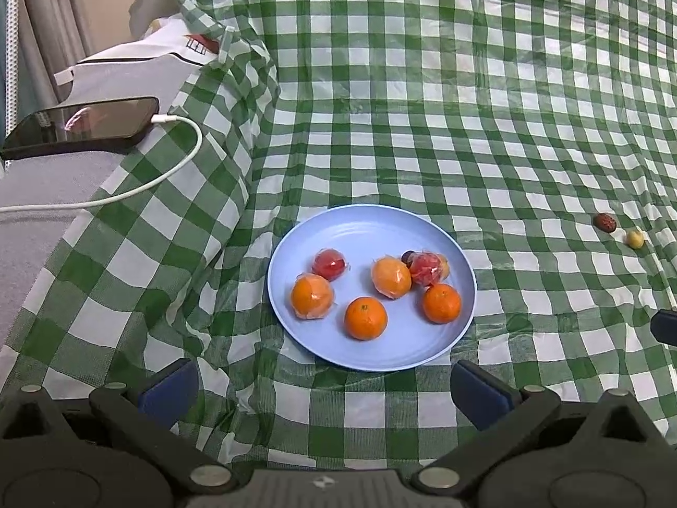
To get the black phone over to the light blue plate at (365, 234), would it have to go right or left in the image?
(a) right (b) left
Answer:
a
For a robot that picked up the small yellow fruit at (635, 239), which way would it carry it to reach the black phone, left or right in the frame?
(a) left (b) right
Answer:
a
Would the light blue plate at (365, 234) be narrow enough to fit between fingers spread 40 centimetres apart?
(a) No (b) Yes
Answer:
b
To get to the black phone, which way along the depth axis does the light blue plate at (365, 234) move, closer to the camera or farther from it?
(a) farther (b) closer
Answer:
b
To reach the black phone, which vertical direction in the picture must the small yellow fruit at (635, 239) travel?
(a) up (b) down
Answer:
a
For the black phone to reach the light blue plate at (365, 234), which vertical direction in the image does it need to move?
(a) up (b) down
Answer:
b
